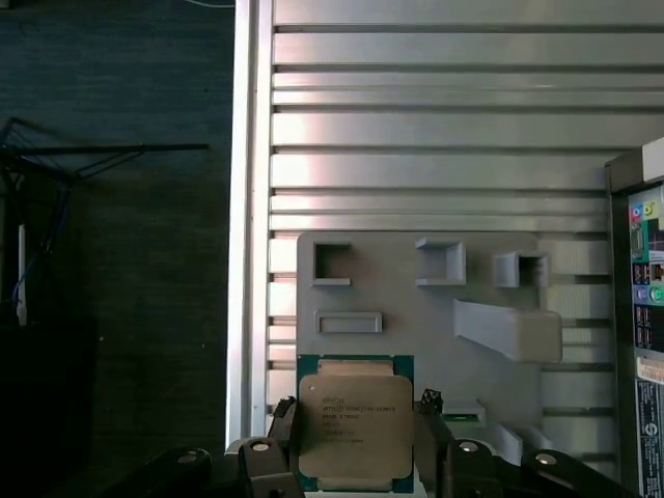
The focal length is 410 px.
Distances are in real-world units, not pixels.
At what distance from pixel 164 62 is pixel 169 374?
954 millimetres

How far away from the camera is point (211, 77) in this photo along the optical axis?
1257 mm

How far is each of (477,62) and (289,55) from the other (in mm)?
179

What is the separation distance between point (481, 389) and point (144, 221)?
1143 mm

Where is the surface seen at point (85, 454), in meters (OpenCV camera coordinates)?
(-0.716, 0.586, 1.187)

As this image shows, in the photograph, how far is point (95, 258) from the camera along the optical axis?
1240mm

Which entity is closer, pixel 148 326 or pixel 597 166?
pixel 597 166

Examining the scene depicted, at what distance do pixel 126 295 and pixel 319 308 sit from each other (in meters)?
1.05

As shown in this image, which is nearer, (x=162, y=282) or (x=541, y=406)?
(x=541, y=406)

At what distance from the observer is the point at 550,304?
0.37 m

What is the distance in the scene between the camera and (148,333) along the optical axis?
1215mm

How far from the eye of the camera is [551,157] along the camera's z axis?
1.247 ft

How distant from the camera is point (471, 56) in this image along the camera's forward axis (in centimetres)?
38.7

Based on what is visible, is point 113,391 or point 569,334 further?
point 113,391

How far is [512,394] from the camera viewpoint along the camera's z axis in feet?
1.19

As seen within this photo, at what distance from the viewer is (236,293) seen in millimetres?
378

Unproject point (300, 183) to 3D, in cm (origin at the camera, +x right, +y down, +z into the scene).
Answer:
(-2.8, -6.7, 38.4)
